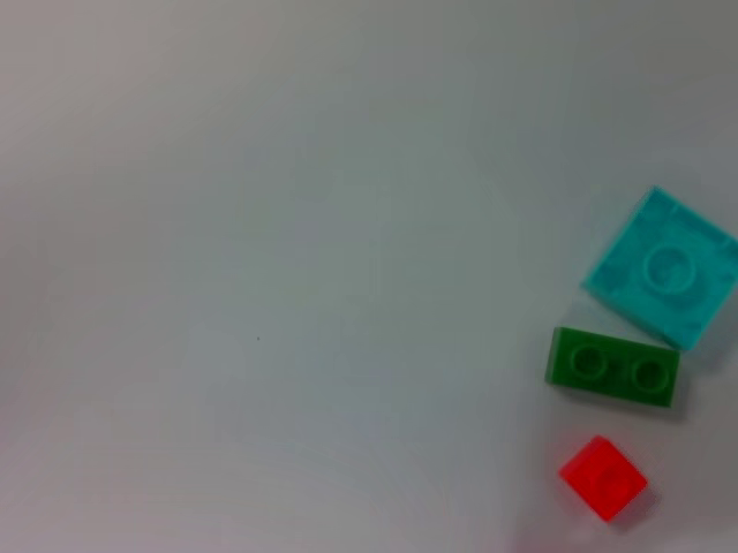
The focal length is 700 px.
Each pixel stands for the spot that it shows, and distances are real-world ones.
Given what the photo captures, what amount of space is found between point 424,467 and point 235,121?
0.116m

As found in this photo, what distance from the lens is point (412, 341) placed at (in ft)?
0.661

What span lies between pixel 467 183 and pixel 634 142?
1.94 inches

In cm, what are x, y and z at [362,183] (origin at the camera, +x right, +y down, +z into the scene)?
(-0.4, -2.8, 20.7)

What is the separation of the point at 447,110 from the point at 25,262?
13.3 centimetres

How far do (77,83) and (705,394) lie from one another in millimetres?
205

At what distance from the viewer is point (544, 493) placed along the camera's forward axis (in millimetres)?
196

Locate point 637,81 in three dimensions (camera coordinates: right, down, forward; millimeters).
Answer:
(76, -58, 205)

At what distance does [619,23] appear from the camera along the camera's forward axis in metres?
0.207

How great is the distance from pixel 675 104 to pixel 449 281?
0.083 m

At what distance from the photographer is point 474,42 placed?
209 mm

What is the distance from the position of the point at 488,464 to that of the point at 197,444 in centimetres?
8.3

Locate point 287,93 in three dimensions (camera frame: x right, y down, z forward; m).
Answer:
(-0.027, -0.056, 0.211)

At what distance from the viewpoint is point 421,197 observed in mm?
206

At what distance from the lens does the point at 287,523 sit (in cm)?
19.9

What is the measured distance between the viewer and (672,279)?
0.191m

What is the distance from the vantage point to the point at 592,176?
0.203 meters

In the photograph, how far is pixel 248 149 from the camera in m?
0.210
